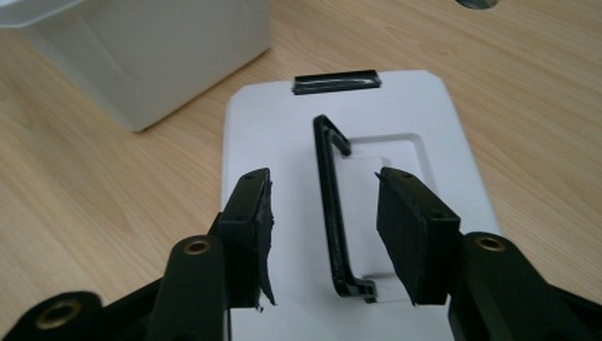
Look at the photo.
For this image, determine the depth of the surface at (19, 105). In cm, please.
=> 28.2 cm
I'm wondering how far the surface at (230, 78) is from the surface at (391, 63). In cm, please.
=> 14.9 cm
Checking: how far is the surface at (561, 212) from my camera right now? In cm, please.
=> 21.7 cm
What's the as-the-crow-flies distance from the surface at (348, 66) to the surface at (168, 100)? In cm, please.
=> 16.1 cm
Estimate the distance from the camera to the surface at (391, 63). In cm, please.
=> 28.4 cm
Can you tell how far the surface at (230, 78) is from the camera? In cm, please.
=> 28.3 cm
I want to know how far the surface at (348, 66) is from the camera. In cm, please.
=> 28.5 cm
